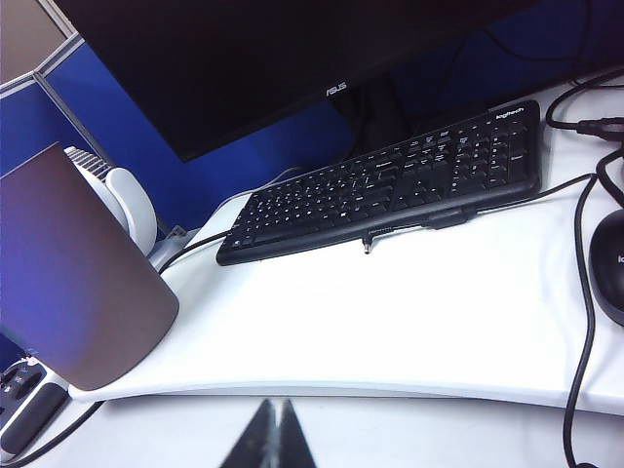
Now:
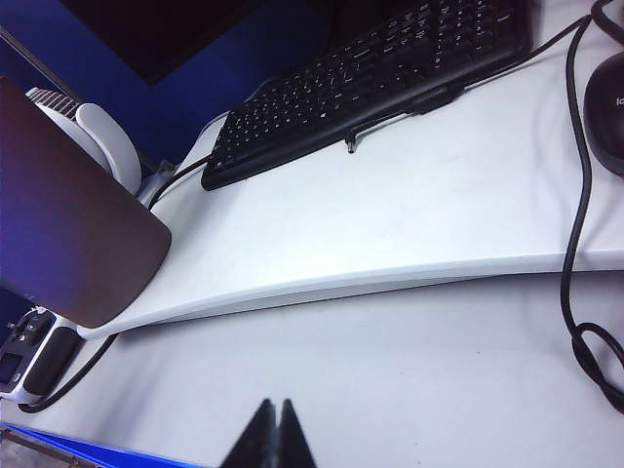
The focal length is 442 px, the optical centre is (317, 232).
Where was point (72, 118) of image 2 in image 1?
[102, 180]
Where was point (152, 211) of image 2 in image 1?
[162, 276]
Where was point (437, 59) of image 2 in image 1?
[453, 183]
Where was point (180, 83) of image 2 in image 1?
[208, 159]
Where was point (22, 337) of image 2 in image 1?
[7, 389]
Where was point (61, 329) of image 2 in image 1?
[50, 385]
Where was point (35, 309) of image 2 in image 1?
[26, 360]
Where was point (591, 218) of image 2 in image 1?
[593, 362]
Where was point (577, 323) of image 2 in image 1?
[577, 462]
